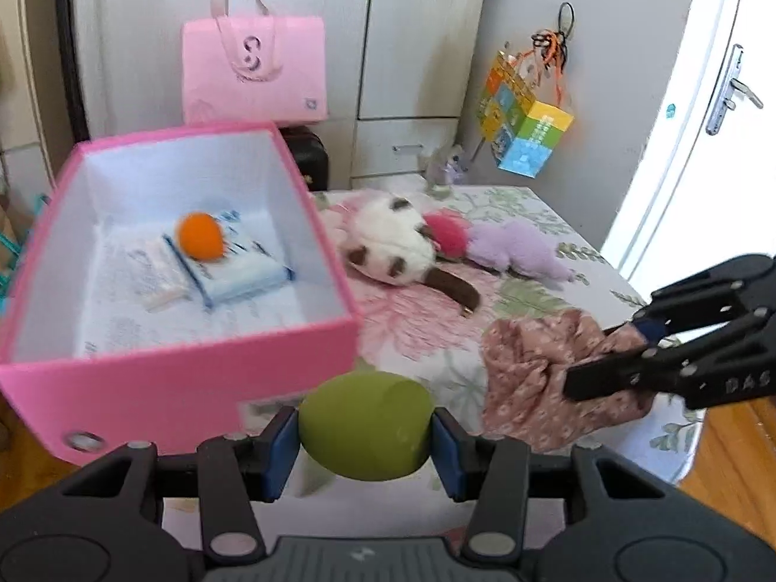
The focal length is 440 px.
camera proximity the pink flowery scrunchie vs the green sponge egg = green sponge egg
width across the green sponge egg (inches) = 1.6
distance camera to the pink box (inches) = 7.3
